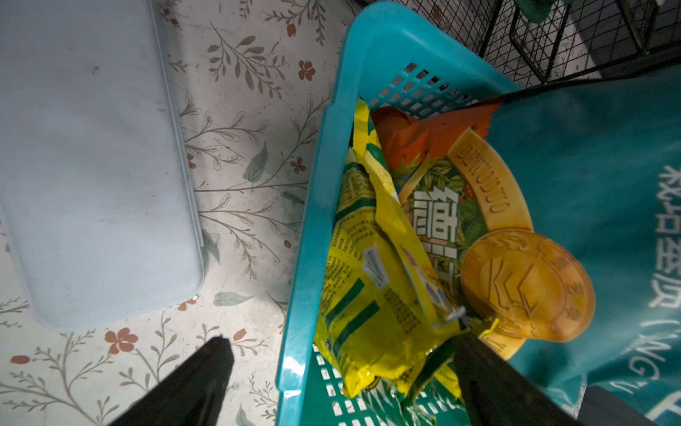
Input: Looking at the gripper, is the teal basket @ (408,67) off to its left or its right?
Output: Right.
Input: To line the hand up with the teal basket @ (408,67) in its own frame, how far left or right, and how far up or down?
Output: Right by 4.6 centimetres and up by 9.7 centimetres.
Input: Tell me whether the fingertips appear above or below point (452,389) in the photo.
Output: Above.
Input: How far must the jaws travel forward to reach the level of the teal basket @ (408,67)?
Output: 12.1 centimetres.
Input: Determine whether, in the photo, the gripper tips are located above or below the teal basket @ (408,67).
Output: Below.
